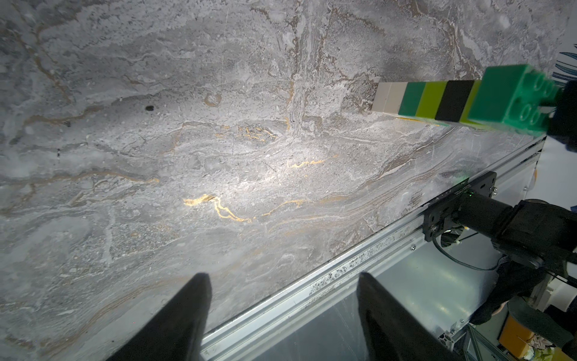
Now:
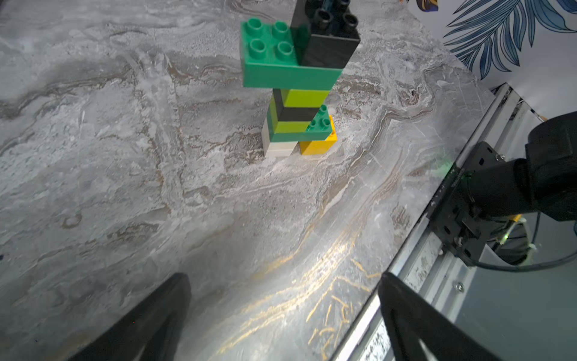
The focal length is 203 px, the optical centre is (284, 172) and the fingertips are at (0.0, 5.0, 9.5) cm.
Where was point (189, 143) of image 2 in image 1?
[325, 64]
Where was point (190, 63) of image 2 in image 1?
out of view
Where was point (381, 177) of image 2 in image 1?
[426, 168]
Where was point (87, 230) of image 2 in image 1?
[224, 115]
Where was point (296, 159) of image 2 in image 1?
[389, 126]
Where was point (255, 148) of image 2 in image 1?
[369, 99]
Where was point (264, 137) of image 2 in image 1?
[379, 91]
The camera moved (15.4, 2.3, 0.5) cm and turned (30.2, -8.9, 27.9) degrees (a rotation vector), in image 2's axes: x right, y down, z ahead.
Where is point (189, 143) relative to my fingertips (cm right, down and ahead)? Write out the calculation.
Match in image 1: (325, 64)
Lens distortion: small
Without the rotation = (325, 64) rotated by (-30.2, 8.9, -27.9) degrees = (325, 162)
Parallax in x = 325 - 189 = 136 px
Pixels from centre = 325 - 284 = 41 px
Depth = (focal length * move right - pixels from centre * move ahead) / parallax = (203 * 15.4 - 41 * 0.5) / 136 = (3126.2 - 20.5) / 136 = 3105.7 / 136 = 22.8 cm
Right of the camera ~ -10.7 cm
Down from the camera ~ -3.0 cm
Offset = (right, down, depth) - fingertips = (-10.7, -3.0, 22.8) - (0.0, 5.0, 9.5) = (-10.7, -8.0, 13.3) cm
Would closing now pinch that exact spot? no
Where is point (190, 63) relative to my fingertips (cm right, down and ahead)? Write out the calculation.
Match in image 1: out of view, so can't triangulate
Depth by eye ~ 25.4 cm
Right of the camera ~ -11.8 cm
Down from the camera ~ -12.7 cm
Offset = (right, down, depth) - fingertips = (-11.8, -12.7, 25.4) - (0.0, 5.0, 9.5) = (-11.8, -17.7, 15.9) cm
Would closing now pinch that exact spot? no
